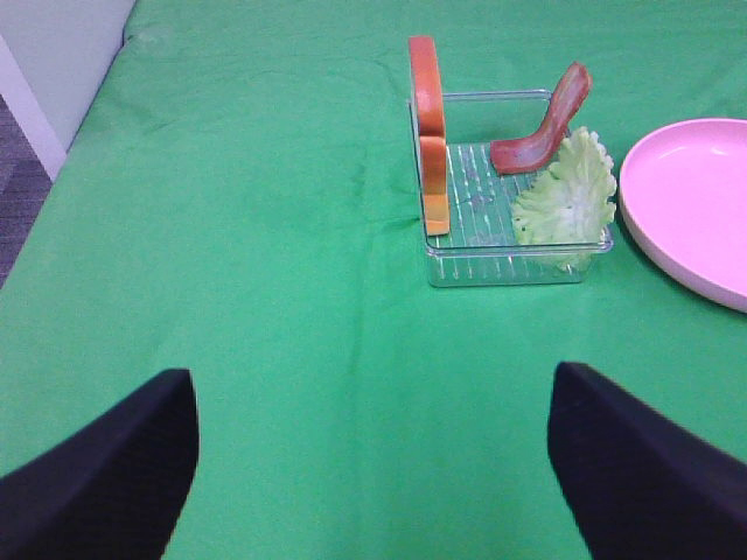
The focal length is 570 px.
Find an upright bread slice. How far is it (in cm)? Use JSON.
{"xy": [431, 140], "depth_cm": 40.2}
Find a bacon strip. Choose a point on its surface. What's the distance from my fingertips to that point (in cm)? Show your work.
Where the fingertips would meet: at (370, 406), depth ≈ 12.1 cm
Bacon strip: at (543, 133), depth ≈ 52.8 cm
Forward = object depth − fingertip depth = 52.8 − 12.1 = 40.7 cm
Right of the fingertips ≈ 15.7 cm
Down from the fingertips ≈ -14.2 cm
Total distance = √(forward² + right² + down²) = √(40.7² + 15.7² + (-14.2)²) = 45.9 cm
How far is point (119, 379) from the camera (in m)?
0.395
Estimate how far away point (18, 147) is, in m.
0.638
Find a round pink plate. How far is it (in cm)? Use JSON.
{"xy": [689, 198], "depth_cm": 48.8}
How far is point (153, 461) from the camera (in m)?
0.098
